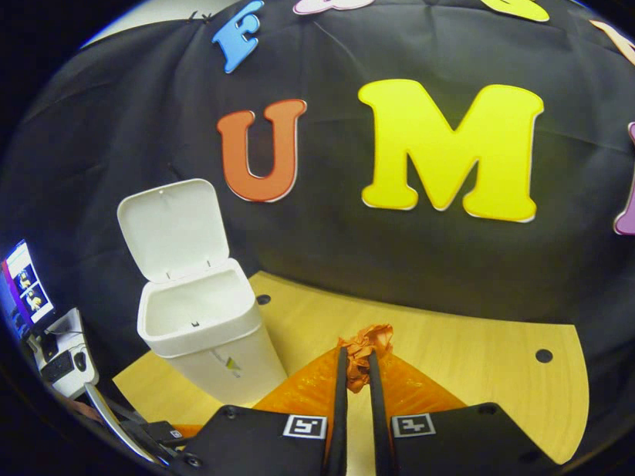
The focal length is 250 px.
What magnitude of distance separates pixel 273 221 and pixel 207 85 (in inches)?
24.15

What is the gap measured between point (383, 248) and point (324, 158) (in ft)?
0.890

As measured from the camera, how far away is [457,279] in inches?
19.42

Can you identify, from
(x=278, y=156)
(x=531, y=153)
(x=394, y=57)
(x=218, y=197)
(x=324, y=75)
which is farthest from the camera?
(x=218, y=197)

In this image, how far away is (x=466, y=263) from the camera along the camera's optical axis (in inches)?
18.18

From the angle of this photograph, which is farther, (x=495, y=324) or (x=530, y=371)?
(x=495, y=324)

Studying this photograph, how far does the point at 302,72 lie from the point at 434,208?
1.594ft

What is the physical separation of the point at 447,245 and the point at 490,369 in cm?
35.1

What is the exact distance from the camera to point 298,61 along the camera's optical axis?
47.1 cm

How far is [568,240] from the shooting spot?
30.1 centimetres

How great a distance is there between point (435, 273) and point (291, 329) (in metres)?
0.406

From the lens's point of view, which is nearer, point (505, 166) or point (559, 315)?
point (505, 166)

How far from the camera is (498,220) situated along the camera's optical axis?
0.380 m

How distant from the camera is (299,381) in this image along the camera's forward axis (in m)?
0.099

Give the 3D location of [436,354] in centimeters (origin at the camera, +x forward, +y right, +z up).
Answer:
(46.3, 26.3, -30.8)

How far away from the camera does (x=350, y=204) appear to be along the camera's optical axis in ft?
1.781

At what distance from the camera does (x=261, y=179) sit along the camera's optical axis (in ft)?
2.195

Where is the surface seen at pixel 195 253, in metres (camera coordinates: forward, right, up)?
(0.444, -0.241, -0.032)

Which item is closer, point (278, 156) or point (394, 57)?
point (394, 57)

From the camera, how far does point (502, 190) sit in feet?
1.162

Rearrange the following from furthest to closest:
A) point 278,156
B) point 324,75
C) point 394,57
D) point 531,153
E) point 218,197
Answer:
point 218,197 > point 278,156 > point 324,75 > point 394,57 > point 531,153

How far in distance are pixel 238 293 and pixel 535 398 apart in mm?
703

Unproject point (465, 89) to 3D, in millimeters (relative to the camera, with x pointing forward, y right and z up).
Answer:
(315, 255, 320)
